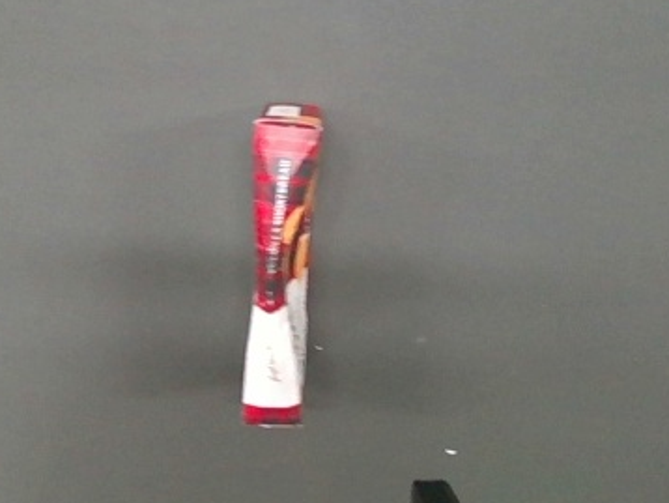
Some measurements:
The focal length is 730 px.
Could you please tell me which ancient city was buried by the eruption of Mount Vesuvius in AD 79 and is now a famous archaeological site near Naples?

That city was Pompeii.

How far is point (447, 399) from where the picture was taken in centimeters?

The camera is 62.5 centimeters from point (447, 399).

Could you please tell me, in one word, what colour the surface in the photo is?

Grey.

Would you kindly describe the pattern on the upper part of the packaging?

It has a dark and red plaid pattern, like tartan.

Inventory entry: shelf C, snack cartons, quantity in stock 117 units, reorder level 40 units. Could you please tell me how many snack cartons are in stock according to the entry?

There are 117 units in stock.

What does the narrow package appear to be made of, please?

It appears to be made of thin cardboard.

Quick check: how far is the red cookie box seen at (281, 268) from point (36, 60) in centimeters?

It's about 25.0 centimeters.

